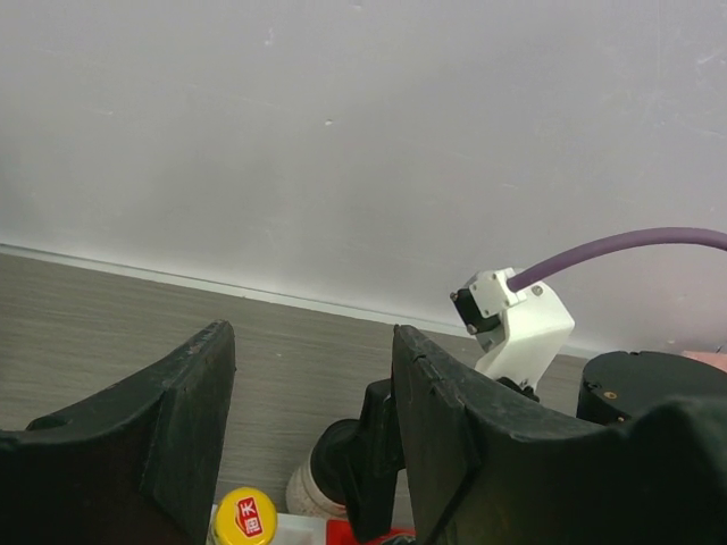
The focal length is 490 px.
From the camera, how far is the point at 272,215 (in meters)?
0.52

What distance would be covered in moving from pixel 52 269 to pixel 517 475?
0.57m

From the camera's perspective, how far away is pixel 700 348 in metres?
0.76

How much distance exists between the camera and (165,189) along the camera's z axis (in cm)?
48.3

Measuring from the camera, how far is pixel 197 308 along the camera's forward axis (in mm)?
540

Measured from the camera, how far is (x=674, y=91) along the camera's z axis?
45.1 centimetres

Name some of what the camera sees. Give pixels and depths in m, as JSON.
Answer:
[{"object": "back wall", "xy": [293, 136], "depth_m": 0.453}]

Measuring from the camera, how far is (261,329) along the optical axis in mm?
552

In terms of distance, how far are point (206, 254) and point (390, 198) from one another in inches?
8.66

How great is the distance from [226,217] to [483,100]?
0.28 metres

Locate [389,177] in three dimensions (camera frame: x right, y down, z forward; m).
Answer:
(0.024, -0.094, 0.494)

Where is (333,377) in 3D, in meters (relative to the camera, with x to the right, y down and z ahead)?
(-0.034, 0.117, 0.546)

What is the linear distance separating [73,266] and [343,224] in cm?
30.4

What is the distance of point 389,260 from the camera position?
1.903 ft

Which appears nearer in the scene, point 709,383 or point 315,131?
point 709,383

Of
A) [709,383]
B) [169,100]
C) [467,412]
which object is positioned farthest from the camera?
[169,100]

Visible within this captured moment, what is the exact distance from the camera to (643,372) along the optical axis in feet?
0.64

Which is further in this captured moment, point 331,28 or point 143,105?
point 143,105
